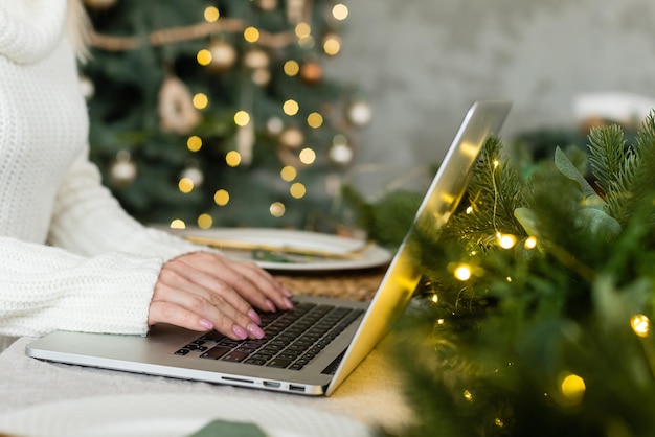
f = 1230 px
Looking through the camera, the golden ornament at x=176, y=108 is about 256.0 cm away.
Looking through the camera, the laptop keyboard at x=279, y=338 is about 101.0 cm away.
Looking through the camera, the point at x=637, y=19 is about 336.7 cm away.
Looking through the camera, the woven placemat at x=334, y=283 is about 122.5 cm away.
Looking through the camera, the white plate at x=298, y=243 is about 133.2 cm away.
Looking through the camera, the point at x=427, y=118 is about 359.2 cm away.
